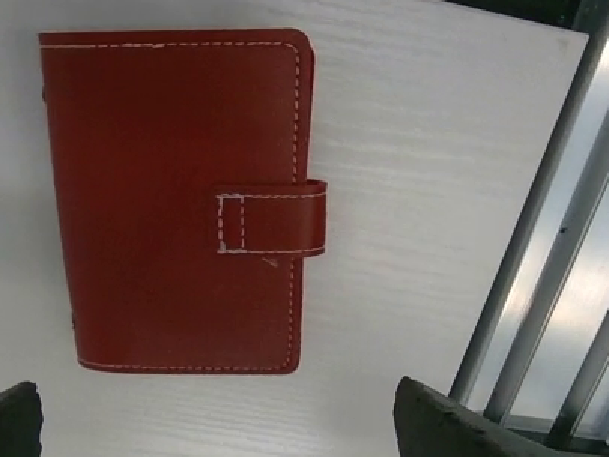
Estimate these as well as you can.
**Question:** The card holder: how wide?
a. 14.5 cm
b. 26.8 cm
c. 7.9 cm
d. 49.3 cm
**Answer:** c. 7.9 cm

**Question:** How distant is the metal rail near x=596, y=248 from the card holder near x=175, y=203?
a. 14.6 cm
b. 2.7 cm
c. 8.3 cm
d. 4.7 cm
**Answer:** a. 14.6 cm

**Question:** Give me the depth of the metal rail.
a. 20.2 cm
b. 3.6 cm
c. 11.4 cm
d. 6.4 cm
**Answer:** a. 20.2 cm

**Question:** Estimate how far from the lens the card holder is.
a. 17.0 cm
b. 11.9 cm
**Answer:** a. 17.0 cm

